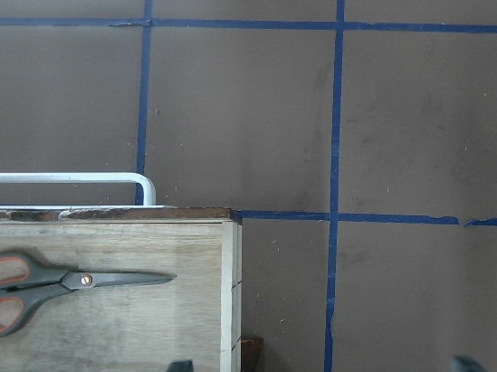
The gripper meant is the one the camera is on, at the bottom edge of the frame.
How far back from the lens is the scissors at column 27, row 282, in cm? No need to be exact. That's 39 cm.
From the tips of the fingers, how far is it to the white bar handle, in cm? No need to be exact. Around 32 cm to the white bar handle.
what sideways move puts the gripper in line with the scissors at column 27, row 282, in cm? No need to be exact. I'd say 26 cm left.
